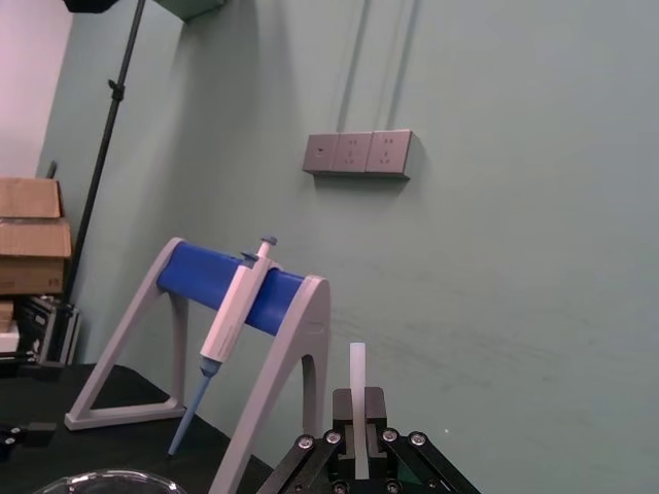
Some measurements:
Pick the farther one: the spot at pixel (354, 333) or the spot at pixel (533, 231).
The spot at pixel (354, 333).
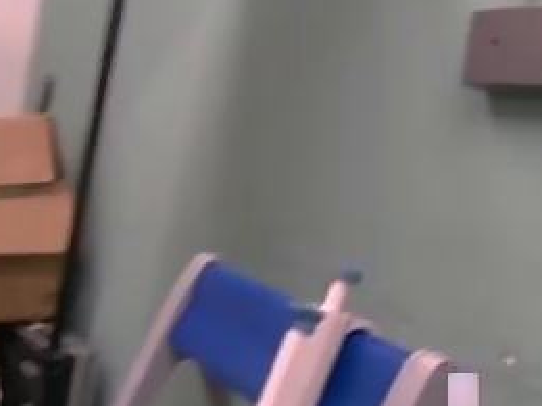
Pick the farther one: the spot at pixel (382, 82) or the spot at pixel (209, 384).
The spot at pixel (382, 82).
